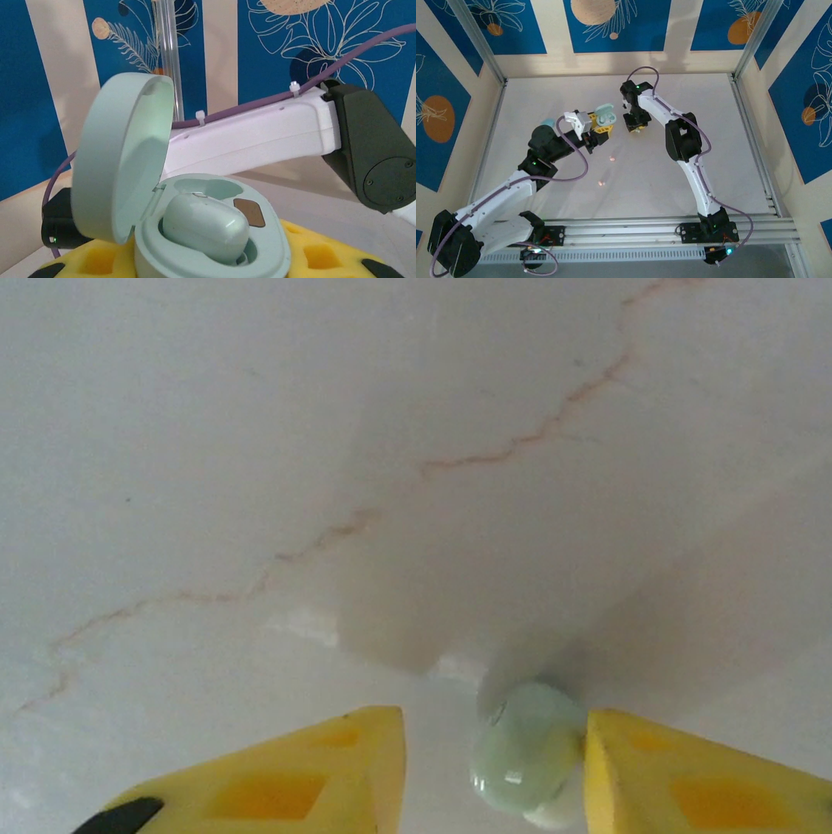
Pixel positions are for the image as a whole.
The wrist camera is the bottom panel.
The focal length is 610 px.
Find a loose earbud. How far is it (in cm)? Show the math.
Location: (528, 759)
Endpoints: (514, 812), (562, 691)
Span in the image = √((562 - 514)² + (812 - 691)²) = 130 px
Physical span ≈ 2.0 cm
Distance from the camera = focal length · physical span / span in the image = 610 · 2.0 / 130 = 9.4 cm
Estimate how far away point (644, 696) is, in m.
0.101
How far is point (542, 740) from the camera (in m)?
0.091
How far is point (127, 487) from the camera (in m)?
0.092
